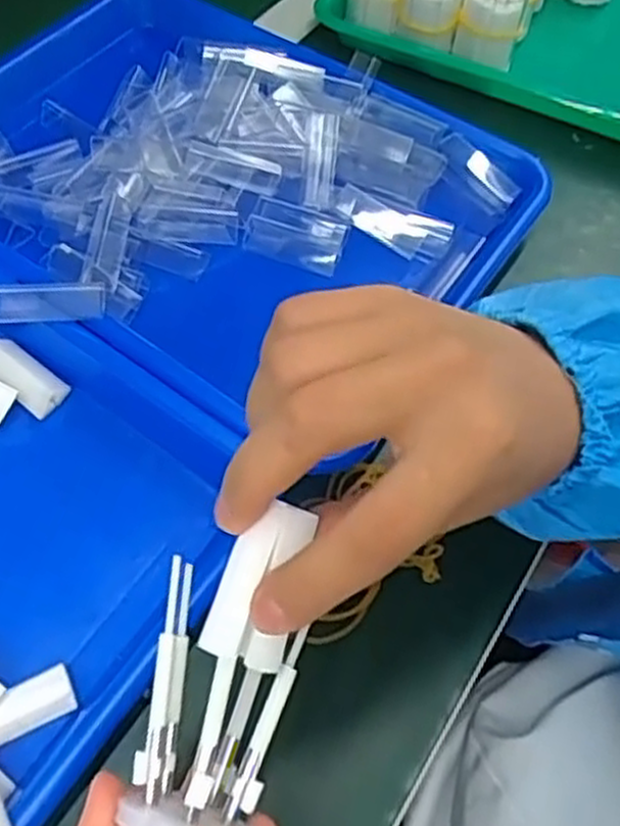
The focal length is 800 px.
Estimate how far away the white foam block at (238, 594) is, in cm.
22.5
